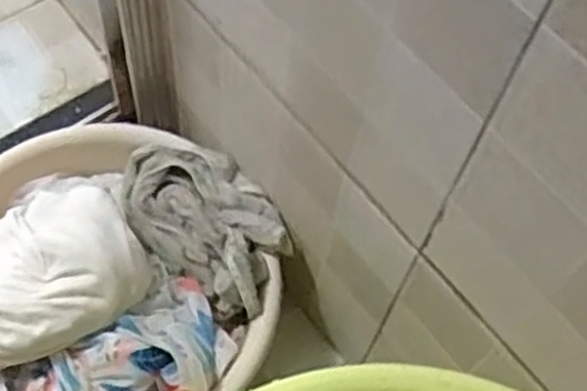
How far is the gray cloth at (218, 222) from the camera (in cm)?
73.2
